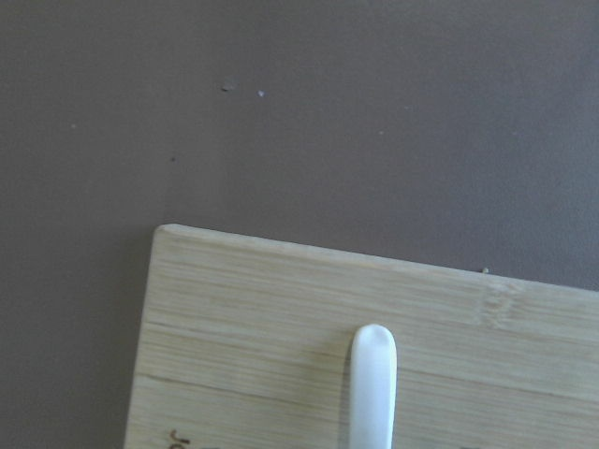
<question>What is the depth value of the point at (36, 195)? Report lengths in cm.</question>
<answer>20.1 centimeters</answer>
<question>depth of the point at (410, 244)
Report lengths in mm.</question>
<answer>189 millimeters</answer>
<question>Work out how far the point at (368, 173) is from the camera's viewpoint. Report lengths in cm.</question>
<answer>18.9 centimeters</answer>
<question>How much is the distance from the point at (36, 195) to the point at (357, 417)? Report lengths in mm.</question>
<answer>172 millimeters</answer>
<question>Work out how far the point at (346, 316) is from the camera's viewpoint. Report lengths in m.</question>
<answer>0.175 meters</answer>
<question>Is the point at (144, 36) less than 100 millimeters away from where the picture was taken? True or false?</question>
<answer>false</answer>
